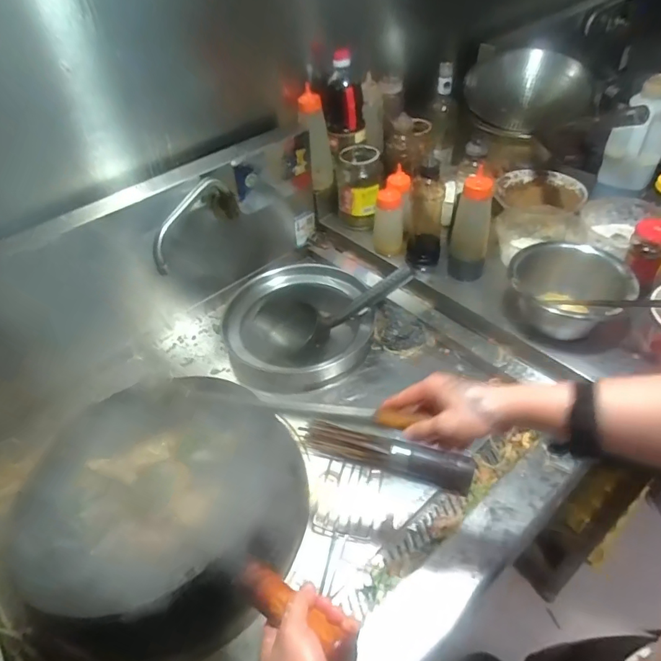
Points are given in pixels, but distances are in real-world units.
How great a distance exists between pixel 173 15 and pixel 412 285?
0.917m

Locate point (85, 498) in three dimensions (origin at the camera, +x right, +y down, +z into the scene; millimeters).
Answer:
(-333, 228, 651)

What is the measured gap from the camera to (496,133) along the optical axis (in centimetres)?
112.7

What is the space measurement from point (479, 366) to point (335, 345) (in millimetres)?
293

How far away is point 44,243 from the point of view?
85.7cm

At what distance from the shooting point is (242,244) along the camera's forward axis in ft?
3.651

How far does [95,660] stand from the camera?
0.619 meters

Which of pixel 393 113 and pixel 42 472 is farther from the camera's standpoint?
pixel 393 113

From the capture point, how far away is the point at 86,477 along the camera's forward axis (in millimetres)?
662

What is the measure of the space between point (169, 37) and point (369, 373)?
104.3cm

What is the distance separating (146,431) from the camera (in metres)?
0.722

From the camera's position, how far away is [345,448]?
2.553 ft

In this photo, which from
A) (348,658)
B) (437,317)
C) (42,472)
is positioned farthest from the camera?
(437,317)

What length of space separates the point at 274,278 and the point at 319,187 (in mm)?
259

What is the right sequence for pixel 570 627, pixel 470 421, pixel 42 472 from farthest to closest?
pixel 570 627 → pixel 42 472 → pixel 470 421

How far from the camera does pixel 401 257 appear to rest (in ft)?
3.430

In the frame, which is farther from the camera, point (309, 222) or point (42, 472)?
point (309, 222)

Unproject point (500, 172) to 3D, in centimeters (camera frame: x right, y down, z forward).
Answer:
(42.7, -39.7, 120.6)

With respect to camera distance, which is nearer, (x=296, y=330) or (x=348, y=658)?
(x=348, y=658)

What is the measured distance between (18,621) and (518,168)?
4.304ft

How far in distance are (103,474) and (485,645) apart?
1078mm

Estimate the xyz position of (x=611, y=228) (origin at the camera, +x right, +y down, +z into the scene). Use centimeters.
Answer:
(58.7, -21.3, 100.2)

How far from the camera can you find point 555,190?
1070 mm
